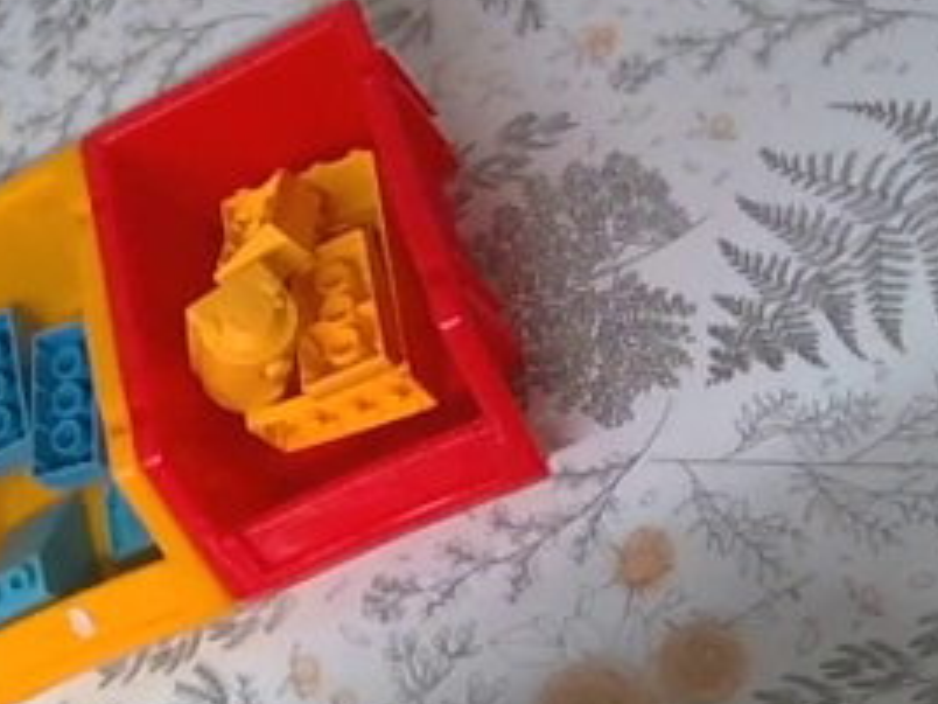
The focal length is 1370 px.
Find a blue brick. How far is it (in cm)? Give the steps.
Pixel: (71, 432)
Endpoints: (68, 327), (68, 488)
Size in the image = 488 - 327 = 161 px
Actual size ≈ 6.7 cm
Depth = focal length * actual size / size in the image = 1370 * 6.7 / 161 = 57.0 cm
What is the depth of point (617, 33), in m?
0.537
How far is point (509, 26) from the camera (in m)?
0.559
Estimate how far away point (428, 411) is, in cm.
50.2
